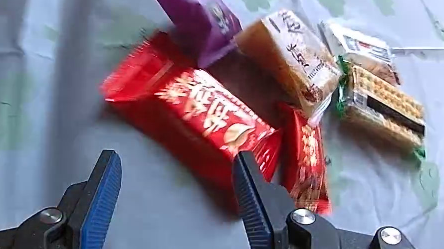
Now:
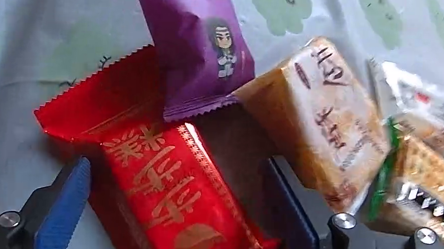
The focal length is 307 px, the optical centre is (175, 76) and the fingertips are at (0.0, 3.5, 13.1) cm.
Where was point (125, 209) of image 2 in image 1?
[183, 128]
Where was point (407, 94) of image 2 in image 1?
[351, 42]
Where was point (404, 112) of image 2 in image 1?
[350, 52]
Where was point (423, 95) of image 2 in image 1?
[364, 43]
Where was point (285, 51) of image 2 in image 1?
[260, 19]
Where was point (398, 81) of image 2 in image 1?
[343, 35]
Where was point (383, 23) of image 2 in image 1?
out of view
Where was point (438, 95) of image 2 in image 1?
[377, 44]
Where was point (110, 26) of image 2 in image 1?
[143, 9]
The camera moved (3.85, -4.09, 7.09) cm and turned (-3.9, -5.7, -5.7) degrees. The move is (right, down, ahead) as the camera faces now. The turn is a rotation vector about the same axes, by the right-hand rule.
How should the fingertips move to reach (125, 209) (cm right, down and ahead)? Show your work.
Same point in image 1: (183, 128)
Lens distortion: too large to triangulate
Depth ≈ 10.7 cm
Right of the camera ≈ -1.9 cm
Down from the camera ≈ 5.0 cm
From the fingertips = (right, down, depth) - fingertips = (-1.9, 5.0, 10.7) - (0.0, 3.5, 13.1) = (-1.9, 1.5, -2.4) cm
Between the fingers? maybe
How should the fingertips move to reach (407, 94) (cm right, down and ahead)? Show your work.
Same point in image 1: (351, 42)
Lens distortion: too large to triangulate
Depth ≈ 15.1 cm
Right of the camera ≈ 14.4 cm
Down from the camera ≈ 1.1 cm
From the fingertips = (right, down, depth) - fingertips = (14.4, 1.1, 15.1) - (0.0, 3.5, 13.1) = (14.4, -2.4, 2.0) cm
Between the fingers? no
